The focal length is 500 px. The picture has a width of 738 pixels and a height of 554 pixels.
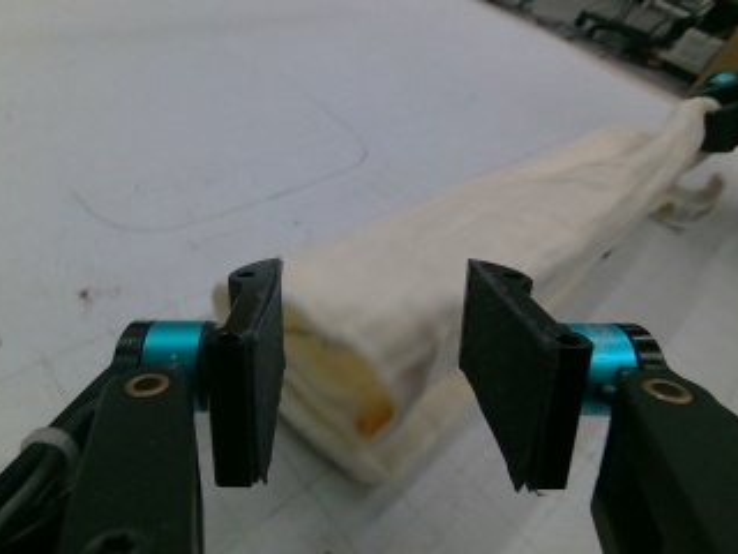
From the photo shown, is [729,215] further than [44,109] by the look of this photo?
Yes

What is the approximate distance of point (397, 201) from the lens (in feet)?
0.78

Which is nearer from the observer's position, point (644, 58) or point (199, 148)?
point (199, 148)

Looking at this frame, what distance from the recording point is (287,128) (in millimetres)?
258

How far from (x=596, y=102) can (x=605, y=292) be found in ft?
0.79

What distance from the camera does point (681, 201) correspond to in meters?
0.30

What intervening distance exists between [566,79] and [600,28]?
3.41 m

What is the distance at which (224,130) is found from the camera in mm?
242

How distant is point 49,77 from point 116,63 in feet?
0.12

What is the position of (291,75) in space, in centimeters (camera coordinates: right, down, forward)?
(-4.8, -12.4, 30.4)

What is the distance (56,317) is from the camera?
145 millimetres

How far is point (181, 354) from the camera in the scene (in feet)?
0.24

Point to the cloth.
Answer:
(379,347)

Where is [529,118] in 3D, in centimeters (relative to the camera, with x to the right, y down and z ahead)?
(10.8, -10.8, 35.1)

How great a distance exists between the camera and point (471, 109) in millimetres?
336

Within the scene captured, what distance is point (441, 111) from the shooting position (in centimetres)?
32.2

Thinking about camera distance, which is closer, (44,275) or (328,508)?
(328,508)

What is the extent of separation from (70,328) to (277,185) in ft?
0.35
